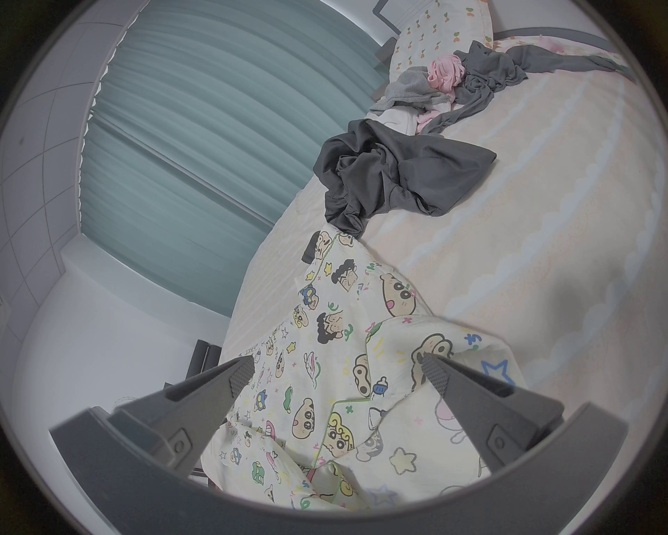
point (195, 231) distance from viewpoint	1.474 m
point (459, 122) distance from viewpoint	0.222 m
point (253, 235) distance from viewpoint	1.580 m
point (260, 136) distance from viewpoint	1.082 m
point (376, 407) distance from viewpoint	0.129 m
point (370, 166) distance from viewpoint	0.239 m
